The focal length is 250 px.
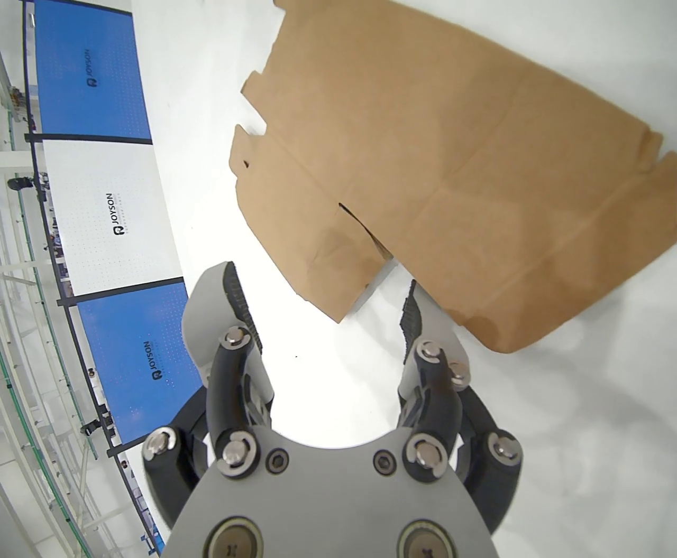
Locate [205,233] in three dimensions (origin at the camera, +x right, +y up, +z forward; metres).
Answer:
(-0.166, 0.070, 0.335)

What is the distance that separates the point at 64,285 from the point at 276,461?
3.037m

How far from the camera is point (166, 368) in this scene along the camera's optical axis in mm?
2530

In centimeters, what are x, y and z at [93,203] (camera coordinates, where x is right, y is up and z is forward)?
(-215.5, 75.6, 219.3)

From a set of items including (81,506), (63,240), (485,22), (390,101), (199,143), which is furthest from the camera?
(81,506)

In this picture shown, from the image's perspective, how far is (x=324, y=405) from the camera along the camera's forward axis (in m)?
0.211

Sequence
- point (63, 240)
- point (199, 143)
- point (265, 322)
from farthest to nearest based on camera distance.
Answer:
1. point (63, 240)
2. point (199, 143)
3. point (265, 322)

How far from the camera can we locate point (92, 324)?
84.60 inches

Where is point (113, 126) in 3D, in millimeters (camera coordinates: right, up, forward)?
(-2087, 1543, 2293)

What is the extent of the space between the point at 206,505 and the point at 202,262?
0.368 m

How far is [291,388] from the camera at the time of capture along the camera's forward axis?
249 millimetres

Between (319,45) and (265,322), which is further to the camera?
(265,322)

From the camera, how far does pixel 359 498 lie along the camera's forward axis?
52mm

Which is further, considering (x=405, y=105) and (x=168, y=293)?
(x=168, y=293)

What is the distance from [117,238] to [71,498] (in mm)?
4527

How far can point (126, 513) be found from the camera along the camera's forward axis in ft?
12.387

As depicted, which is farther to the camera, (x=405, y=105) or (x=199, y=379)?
(x=199, y=379)

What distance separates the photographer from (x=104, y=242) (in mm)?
2239

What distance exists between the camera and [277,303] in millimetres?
233

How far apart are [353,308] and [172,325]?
9.691 ft

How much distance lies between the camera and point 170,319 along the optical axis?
2572 millimetres

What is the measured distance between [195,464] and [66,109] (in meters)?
3.475

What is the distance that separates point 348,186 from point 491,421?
0.390 feet
